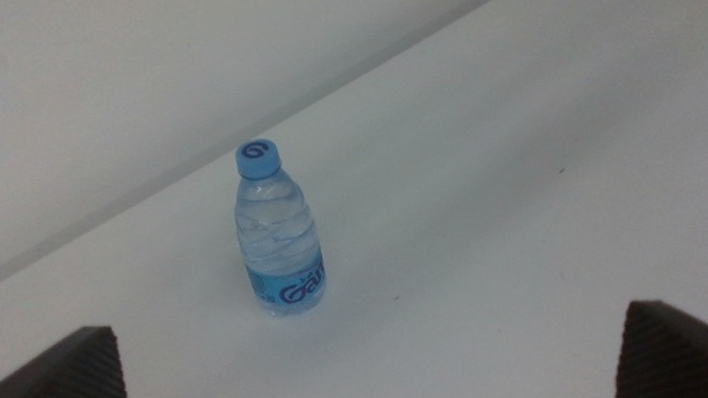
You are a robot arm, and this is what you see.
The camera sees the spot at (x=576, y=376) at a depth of 48.1 centimetres.
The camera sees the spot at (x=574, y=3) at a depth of 86.9 centimetres.
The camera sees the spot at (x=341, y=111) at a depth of 75.6 centimetres.
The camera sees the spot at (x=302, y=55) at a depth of 79.2 centimetres.
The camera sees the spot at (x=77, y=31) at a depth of 60.1 centimetres.
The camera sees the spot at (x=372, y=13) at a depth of 83.2 centimetres.
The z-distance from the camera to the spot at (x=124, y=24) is 62.8 centimetres.
